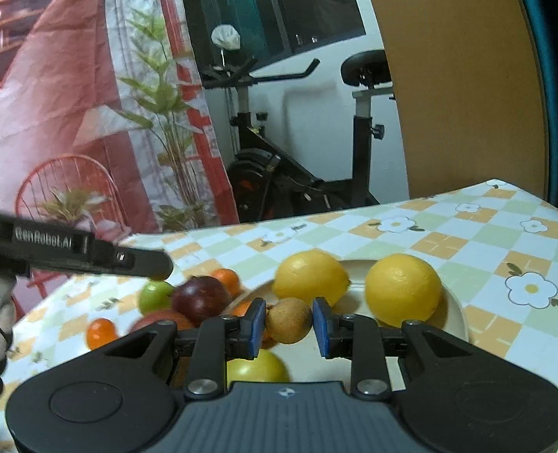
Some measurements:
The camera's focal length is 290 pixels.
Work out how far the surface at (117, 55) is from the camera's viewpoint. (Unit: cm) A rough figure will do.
roughly 85 centimeters

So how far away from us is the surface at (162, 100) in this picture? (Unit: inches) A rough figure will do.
roughly 41 inches

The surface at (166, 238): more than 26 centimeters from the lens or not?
yep

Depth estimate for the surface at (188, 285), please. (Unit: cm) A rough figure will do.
roughly 25 centimeters

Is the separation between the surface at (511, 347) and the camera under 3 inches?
nope

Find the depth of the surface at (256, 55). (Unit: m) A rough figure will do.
roughly 1.54 meters

